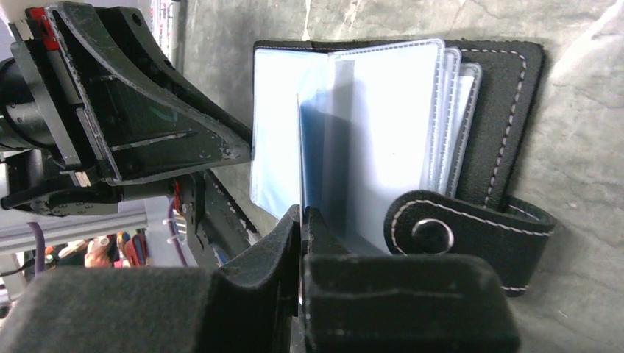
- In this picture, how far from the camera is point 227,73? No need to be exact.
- That's 251 mm.
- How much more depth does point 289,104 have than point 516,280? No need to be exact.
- Looks like 86 mm.
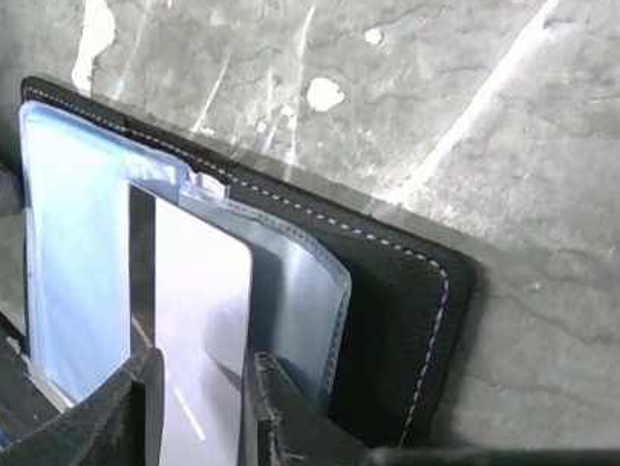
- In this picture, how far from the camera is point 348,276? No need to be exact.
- That's 130 mm.
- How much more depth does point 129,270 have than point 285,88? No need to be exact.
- Looks like 35 mm.
